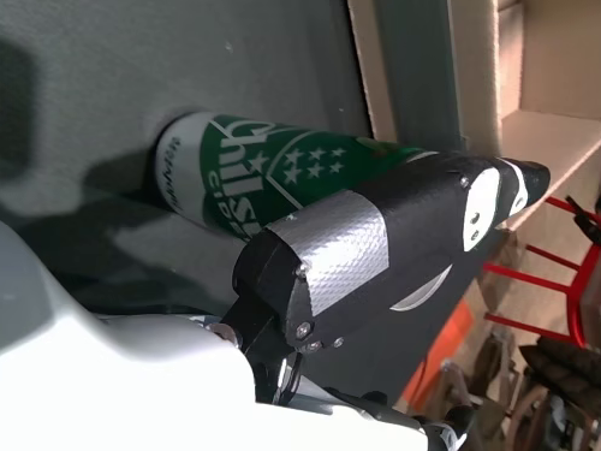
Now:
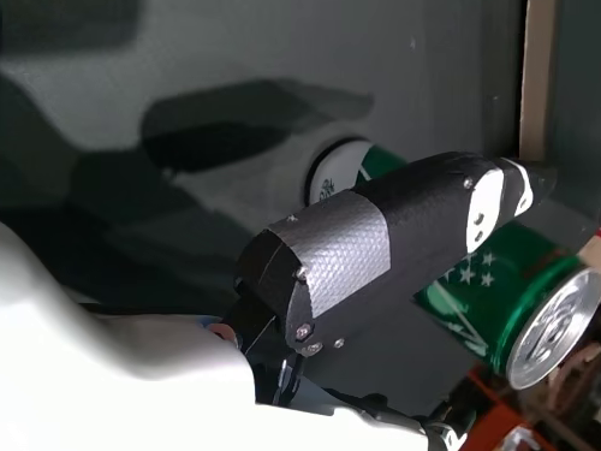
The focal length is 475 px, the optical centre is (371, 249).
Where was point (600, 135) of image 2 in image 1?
[444, 127]
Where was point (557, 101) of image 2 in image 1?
[399, 104]
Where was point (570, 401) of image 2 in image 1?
[526, 449]
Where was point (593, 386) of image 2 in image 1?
[545, 430]
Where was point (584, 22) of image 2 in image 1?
[402, 19]
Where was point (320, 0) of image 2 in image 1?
out of view
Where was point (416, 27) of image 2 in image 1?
[231, 32]
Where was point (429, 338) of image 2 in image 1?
[330, 381]
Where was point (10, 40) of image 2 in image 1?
out of view
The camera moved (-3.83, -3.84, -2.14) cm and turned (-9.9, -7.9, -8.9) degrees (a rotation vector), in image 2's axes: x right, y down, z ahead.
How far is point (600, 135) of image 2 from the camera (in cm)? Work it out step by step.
Same point in image 1: (444, 127)
Lens distortion: small
With the camera's turn undone = (444, 127) rotated by (9.9, 7.9, 8.9) degrees = (546, 48)
Parallax in y = 48 - 135 = -87 px
Pixels from centre = 48 - 249 = -201 px
Depth = (focal length · move down - pixels from centre · move ahead) / parallax = (475 · (-3.84) - (-201) · (-2.14)) / (-87) = (-1824 - 430.14) / (-87) = -2254.14 / (-87) = 25.9 cm
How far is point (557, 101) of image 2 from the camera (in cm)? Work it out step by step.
Same point in image 1: (399, 104)
Lens distortion: small
With the camera's turn undone = (399, 104) rotated by (9.9, 7.9, 8.9) degrees = (501, 16)
Parallax in y = 16 - 101 = -85 px
Pixels from centre = 16 - 249 = -233 px
Depth = (focal length · move down - pixels from centre · move ahead) / parallax = (475 · (-3.84) - (-233) · (-2.14)) / (-85) = (-1824 - 498.62) / (-85) = -2322.62 / (-85) = 27.3 cm
